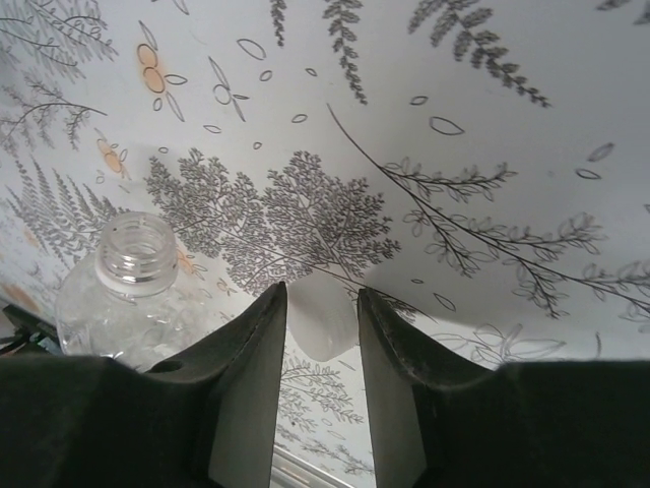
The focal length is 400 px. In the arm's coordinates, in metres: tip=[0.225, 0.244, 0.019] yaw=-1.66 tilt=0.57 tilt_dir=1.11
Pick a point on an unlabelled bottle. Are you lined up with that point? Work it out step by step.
Unlabelled bottle: pixel (138, 296)
Where the gripper would land: (333, 281)
Offset right in the image ≈ -0.067 m
Offset up in the image ≈ -0.008 m
Image right, in the arm's axes = (cos(yaw), sin(yaw)) = (cos(-1.66), sin(-1.66)) = (-0.089, -0.996)
Image up, in the arm's axes = (-sin(yaw), cos(yaw)) = (0.996, -0.089)
Move = offset right · image right + offset up · image up = -0.067 · (-0.089, -0.996) + (-0.008) · (0.996, -0.089) = (-0.002, 0.067) m
Target = tip + move = (0.225, 0.244) + (-0.002, 0.067) = (0.223, 0.311) m
Length of the move = √((-0.002)² + 0.067²) = 0.067 m
Lined up (within 0.02 m)? 0.067 ≥ 0.02, so no
